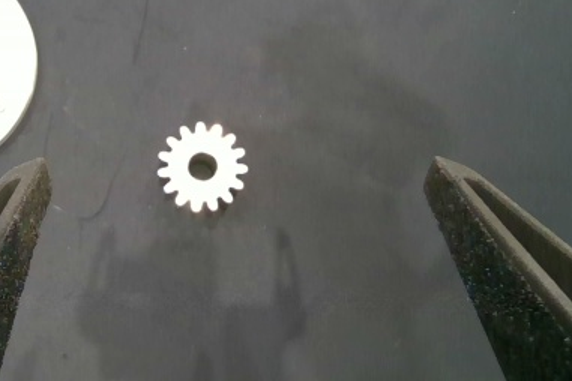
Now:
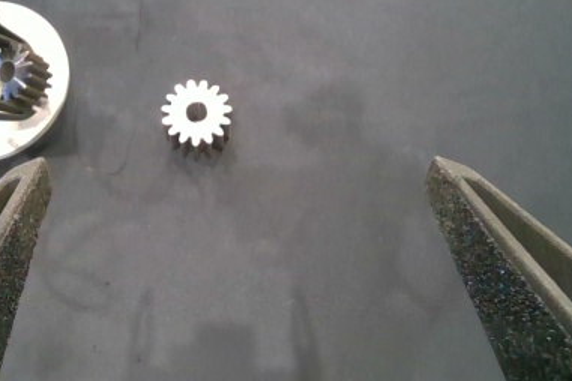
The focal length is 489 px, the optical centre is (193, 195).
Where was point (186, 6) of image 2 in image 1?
[207, 7]
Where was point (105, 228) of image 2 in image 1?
[69, 288]
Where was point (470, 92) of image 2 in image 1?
[535, 177]
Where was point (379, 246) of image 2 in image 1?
[393, 353]
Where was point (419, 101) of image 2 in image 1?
hidden
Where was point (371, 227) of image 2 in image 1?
[389, 329]
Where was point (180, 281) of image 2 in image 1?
[154, 365]
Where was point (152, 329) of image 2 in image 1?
out of view
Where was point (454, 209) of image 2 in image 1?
on the gripper
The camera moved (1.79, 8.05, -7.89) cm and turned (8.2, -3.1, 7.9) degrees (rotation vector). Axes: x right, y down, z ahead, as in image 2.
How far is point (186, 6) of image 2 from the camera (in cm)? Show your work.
Match in image 1: (207, 7)
Lens distortion: small
Corrected for the turn = (207, 7) rotated by (-8.2, 3.1, -7.9) degrees = (212, 81)
Disparity in y = 81 - 6 = 75 px
Pixels from centre = 81 - 195 = -114 px
Depth = (focal length * move down - pixels from centre * move ahead) / disparity = (489 * 8.05 - (-114) * (-7.89)) / 75 = (3936.45 - 899.46) / 75 = 3036.99 / 75 = 40.5 cm
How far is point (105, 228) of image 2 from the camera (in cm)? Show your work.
Match in image 1: (69, 288)
Lens distortion: small
Corrected for the turn = (69, 288) rotated by (-8.2, 3.1, -7.9) degrees = (112, 376)
Disparity in y = 376 - 228 = 148 px
Pixels from centre = 376 - 195 = 181 px
Depth = (focal length * move down - pixels from centre * move ahead) / disparity = (489 * 8.05 - 181 * (-7.89)) / 148 = (3936.45 - (-1428.09)) / 148 = 5364.54 / 148 = 36.2 cm
